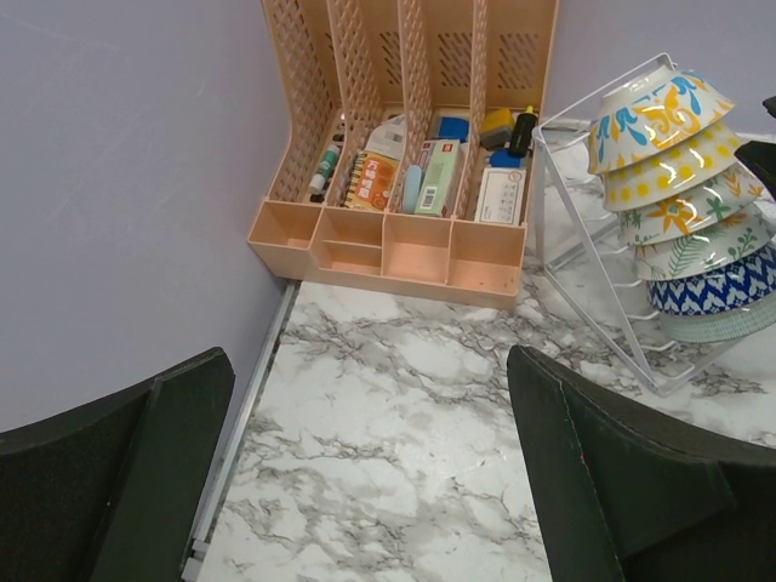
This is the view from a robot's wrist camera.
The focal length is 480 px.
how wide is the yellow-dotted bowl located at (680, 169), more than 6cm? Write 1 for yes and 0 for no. 0
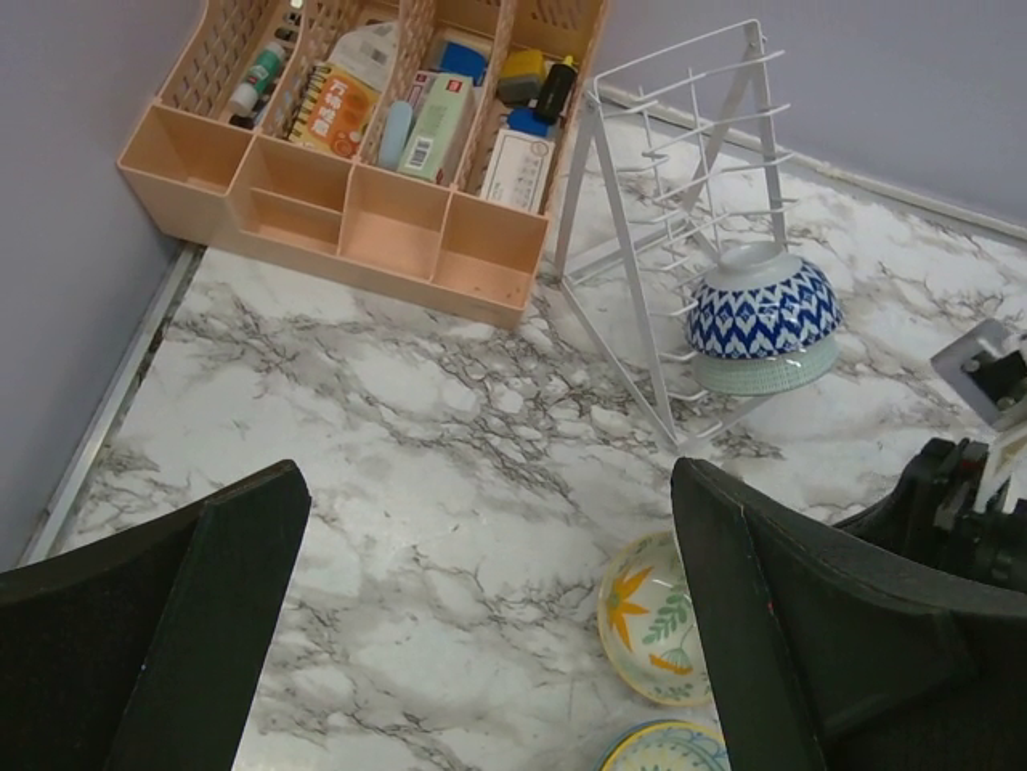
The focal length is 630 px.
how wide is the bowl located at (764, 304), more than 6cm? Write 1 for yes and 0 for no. 1
